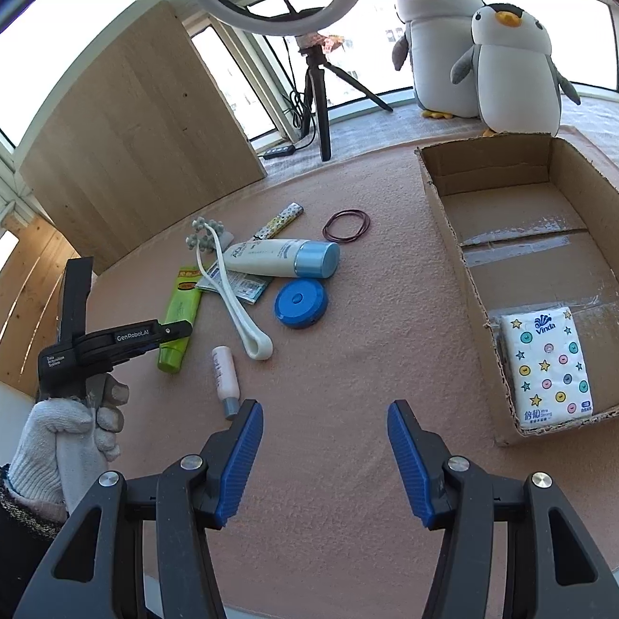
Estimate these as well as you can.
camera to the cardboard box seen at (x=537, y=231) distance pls 21.0cm
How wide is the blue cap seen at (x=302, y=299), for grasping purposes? 4.9cm
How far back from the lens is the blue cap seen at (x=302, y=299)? 26.4cm
